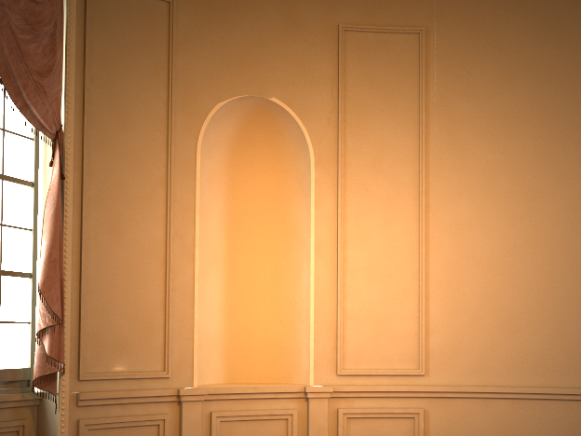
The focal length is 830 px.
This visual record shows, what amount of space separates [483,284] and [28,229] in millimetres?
3441

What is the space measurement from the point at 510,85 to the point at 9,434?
15.0 ft

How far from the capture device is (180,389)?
19.5ft

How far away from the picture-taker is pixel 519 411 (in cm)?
630

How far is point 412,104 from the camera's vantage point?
6.78 m

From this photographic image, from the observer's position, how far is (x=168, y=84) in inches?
247

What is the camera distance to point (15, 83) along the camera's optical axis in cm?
548

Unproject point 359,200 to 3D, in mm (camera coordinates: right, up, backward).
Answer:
(558, 136, -6659)

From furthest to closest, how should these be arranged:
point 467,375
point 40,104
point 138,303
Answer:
1. point 467,375
2. point 138,303
3. point 40,104

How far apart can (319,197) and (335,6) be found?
5.11 feet

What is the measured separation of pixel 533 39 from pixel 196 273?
128 inches

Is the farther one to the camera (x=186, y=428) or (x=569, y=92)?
(x=569, y=92)

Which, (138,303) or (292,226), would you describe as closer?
(138,303)

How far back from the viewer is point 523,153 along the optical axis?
6583 mm

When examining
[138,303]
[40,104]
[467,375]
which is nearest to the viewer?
[40,104]

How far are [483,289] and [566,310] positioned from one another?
2.16 feet

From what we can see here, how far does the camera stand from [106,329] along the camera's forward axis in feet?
18.9

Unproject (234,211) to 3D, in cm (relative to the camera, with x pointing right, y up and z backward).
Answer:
(-46, 5, -687)

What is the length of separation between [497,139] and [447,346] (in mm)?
1706

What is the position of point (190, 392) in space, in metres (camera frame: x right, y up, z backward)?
(-0.73, -1.27, -5.97)

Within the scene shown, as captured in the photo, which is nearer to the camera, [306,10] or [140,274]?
[140,274]

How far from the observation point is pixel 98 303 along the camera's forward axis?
5.74 metres

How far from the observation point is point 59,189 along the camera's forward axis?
18.2 ft
